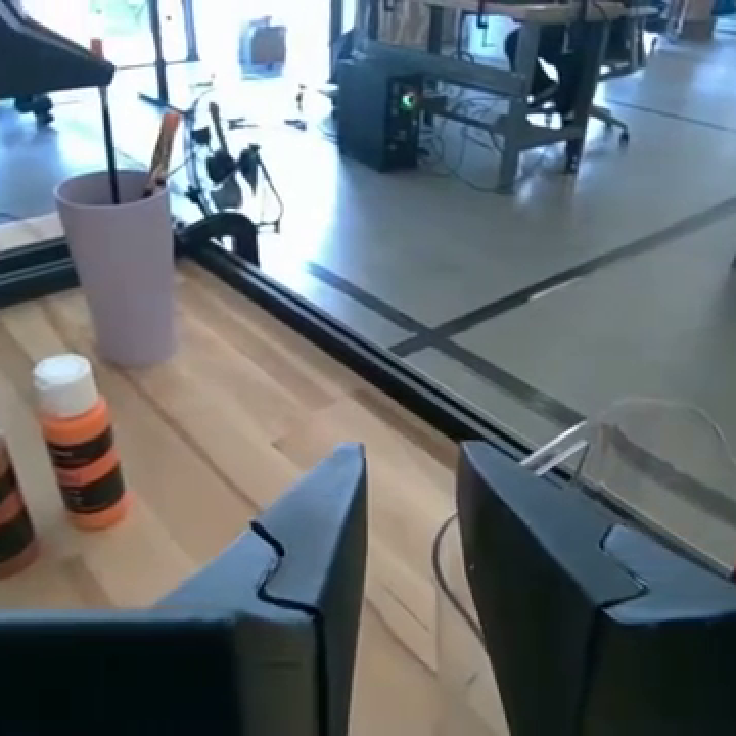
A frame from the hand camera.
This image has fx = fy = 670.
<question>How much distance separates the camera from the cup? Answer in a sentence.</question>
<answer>It's about 46.3 centimetres away.</answer>
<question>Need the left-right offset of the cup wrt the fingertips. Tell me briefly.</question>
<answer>From here, 17.3 centimetres to the left.</answer>
